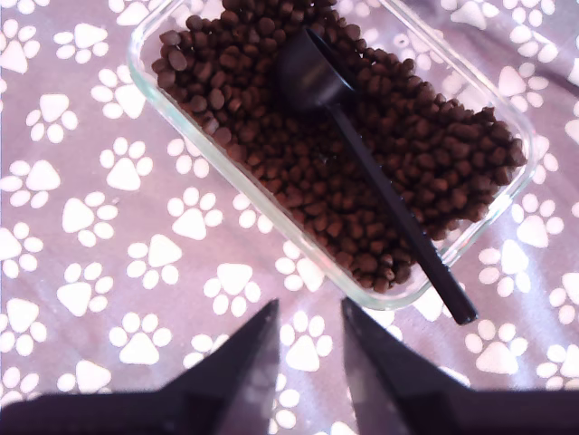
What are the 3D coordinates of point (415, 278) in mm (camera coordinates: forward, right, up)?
(200, 58, -27)

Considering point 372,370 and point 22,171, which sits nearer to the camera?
point 372,370

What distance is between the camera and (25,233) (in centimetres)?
24.6

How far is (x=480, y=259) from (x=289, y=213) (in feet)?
0.389

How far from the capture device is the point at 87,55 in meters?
0.257

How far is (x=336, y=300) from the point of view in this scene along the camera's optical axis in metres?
0.245

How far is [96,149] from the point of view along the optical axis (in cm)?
25.2

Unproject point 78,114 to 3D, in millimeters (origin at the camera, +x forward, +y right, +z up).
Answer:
(253, -134, 66)

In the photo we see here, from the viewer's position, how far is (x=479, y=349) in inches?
9.45

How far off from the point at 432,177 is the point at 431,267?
4.9 centimetres

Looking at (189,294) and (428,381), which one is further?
(189,294)

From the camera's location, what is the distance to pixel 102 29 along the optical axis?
26.0 cm

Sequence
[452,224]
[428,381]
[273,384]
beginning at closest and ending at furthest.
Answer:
[428,381] → [273,384] → [452,224]

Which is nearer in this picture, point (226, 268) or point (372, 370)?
point (372, 370)

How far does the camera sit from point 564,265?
247 millimetres

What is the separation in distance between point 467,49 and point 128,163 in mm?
222

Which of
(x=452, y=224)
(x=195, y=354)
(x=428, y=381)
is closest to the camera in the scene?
(x=428, y=381)

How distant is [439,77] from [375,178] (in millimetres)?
111

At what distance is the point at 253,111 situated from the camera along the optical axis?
0.733 ft

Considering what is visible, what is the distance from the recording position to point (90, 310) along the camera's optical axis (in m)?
0.242

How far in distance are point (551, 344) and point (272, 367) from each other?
0.664ft

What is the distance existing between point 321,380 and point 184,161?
15.4 centimetres

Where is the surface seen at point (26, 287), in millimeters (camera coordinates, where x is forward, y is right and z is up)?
(243, -159, -38)
